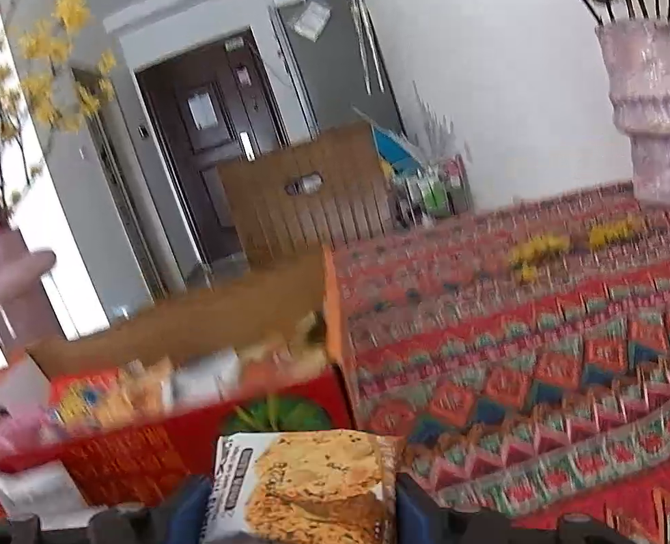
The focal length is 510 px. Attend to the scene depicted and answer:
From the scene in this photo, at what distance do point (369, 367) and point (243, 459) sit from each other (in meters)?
0.242

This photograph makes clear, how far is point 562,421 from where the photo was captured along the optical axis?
9.31 inches

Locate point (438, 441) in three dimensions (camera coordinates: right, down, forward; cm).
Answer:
(5.5, 8.7, 25.2)

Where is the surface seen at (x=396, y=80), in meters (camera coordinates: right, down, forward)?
(0.355, -1.103, 2.744)

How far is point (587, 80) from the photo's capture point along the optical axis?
0.903 metres

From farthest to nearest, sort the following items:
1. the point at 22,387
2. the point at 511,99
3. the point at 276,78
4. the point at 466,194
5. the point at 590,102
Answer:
the point at 276,78
the point at 466,194
the point at 511,99
the point at 590,102
the point at 22,387

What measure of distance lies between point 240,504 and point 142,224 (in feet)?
12.863

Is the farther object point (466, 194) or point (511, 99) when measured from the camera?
point (466, 194)

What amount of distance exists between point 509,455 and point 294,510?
6.09 inches

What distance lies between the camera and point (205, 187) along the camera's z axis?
4668 millimetres

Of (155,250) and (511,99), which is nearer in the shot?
(511,99)

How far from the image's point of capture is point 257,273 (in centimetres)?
43.4

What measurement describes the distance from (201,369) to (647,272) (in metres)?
0.361

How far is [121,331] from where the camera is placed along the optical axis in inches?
17.49

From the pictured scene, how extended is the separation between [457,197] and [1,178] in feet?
5.989

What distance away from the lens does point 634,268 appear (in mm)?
390

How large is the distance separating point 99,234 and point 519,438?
319.5 cm

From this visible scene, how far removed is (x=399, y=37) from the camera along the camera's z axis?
2313 mm

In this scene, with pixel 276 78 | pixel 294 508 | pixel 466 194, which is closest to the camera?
pixel 294 508

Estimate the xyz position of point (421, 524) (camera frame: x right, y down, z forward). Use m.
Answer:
(0.018, 0.049, 0.091)

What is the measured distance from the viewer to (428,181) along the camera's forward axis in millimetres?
1974

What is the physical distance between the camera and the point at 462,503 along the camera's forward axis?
20.4 centimetres
